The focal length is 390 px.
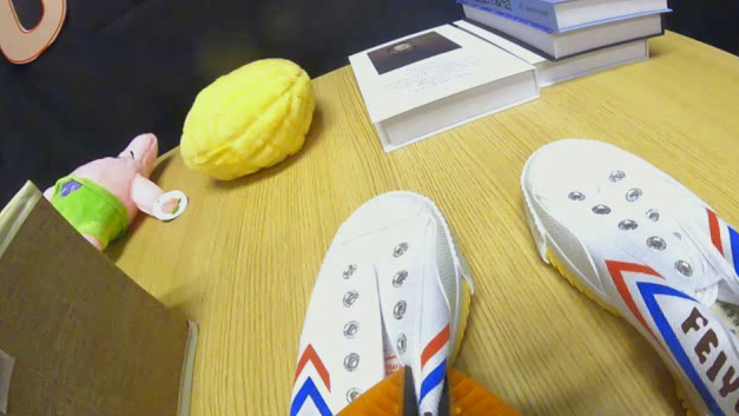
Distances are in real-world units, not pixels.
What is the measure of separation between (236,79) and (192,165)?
111mm

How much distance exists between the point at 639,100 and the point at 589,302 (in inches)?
9.09

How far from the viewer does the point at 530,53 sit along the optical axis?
33.5cm

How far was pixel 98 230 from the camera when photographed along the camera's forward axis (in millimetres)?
381

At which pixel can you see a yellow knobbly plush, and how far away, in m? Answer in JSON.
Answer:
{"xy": [249, 118], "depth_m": 0.349}

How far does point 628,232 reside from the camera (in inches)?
5.78

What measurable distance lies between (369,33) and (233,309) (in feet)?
1.97

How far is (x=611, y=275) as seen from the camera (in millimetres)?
136

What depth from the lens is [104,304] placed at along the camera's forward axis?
0.18 m

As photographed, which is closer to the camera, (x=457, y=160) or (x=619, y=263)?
(x=619, y=263)

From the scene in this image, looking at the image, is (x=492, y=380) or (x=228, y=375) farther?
(x=228, y=375)

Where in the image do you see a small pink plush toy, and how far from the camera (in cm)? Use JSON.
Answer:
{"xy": [109, 189], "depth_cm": 40.1}

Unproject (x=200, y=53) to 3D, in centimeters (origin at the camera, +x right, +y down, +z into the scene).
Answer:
(-32.6, -32.6, 62.3)

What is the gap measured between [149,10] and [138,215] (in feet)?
1.45

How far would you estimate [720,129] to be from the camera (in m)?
0.21

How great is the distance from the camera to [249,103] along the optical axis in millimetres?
350

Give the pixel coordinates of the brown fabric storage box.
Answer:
(70, 387)

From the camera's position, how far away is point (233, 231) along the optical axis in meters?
0.34

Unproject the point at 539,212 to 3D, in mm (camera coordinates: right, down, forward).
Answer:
(88, 3, 188)

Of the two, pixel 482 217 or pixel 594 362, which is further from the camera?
pixel 482 217
